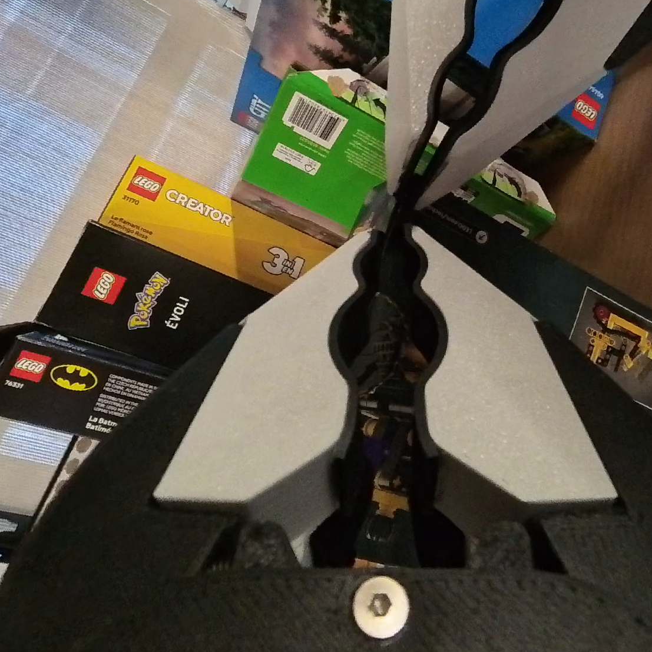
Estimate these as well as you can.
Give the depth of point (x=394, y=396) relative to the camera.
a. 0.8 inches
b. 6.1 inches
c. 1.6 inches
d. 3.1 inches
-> b
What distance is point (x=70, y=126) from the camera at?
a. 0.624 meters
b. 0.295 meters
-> a
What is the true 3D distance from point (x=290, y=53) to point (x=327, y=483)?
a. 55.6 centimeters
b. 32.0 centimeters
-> b
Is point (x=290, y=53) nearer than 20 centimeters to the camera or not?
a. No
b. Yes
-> a
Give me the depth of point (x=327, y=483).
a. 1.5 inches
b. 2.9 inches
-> b
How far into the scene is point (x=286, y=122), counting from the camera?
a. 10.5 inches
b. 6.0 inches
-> a
